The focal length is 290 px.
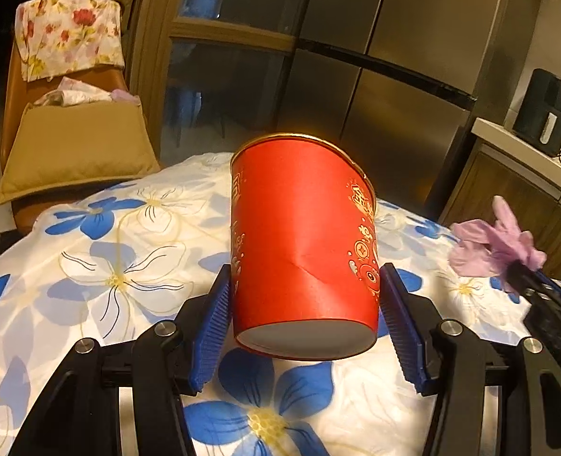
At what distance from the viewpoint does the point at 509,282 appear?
16.2 centimetres

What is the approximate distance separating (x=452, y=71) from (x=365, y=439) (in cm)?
79.8

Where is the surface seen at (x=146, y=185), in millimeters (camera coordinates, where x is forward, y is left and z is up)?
(338, 168, 49)

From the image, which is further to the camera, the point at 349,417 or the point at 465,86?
the point at 465,86

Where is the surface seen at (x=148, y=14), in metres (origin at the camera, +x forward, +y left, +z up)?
(0.663, 0.431, 0.635)

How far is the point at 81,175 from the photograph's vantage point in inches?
20.64

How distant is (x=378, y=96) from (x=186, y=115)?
2.267ft

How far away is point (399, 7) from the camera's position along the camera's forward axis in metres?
0.625

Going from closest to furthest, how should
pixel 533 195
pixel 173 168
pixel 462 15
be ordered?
1. pixel 173 168
2. pixel 462 15
3. pixel 533 195

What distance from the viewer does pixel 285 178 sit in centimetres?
11.2

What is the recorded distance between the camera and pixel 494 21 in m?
0.446

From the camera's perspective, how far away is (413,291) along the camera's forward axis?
26.5cm

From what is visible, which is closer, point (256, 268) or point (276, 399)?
point (256, 268)

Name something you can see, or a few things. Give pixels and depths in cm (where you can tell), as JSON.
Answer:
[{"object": "chair", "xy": [26, 88]}, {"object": "red paper cup", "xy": [303, 241], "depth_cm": 9.7}]

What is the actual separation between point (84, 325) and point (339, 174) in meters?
0.177

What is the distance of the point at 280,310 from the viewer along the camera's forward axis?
8.5 centimetres

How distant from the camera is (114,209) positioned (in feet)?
0.853

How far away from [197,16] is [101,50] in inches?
13.62
